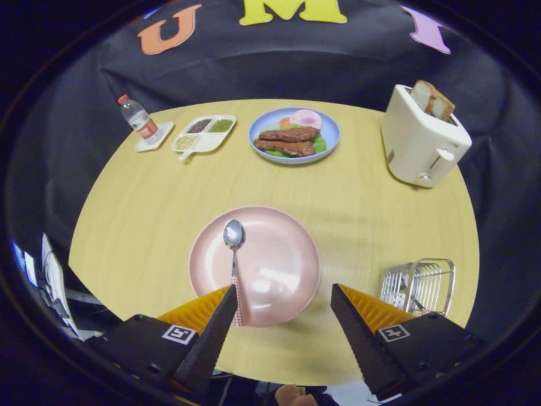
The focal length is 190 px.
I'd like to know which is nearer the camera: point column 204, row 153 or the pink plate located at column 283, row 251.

the pink plate located at column 283, row 251

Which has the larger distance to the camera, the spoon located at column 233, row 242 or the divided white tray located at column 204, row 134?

the divided white tray

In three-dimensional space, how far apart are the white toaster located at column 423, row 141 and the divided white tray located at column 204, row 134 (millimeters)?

around 475 millimeters

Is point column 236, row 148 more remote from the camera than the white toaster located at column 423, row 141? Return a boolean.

true

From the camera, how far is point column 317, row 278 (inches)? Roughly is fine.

around 9 inches

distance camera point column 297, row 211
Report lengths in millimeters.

around 311 millimeters

